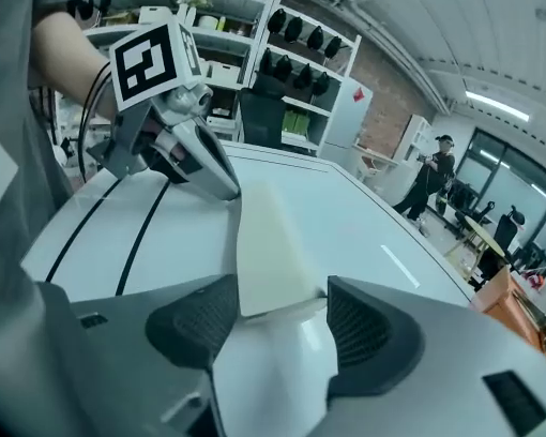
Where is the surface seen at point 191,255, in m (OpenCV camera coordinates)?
(-0.075, 0.035, 0.142)

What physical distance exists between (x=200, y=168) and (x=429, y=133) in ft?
16.732

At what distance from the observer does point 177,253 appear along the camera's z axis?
0.457 ft

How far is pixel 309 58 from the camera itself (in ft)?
5.002

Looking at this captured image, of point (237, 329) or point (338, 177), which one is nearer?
point (237, 329)

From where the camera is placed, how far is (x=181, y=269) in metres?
0.129

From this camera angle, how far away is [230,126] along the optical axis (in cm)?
137.8

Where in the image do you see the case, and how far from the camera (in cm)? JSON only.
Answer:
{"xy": [270, 241], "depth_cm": 14.2}

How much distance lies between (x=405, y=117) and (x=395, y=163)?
4.189 ft

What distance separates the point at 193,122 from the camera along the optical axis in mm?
147

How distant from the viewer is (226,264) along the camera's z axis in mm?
146

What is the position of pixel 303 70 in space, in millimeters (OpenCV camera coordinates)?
(272, -1401, 1142)

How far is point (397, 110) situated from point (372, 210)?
3880 mm

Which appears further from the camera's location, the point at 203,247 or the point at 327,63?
the point at 327,63

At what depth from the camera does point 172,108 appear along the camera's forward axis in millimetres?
116

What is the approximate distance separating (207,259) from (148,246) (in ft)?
0.192

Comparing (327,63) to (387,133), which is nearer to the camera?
(327,63)

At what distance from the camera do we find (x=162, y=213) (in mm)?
169
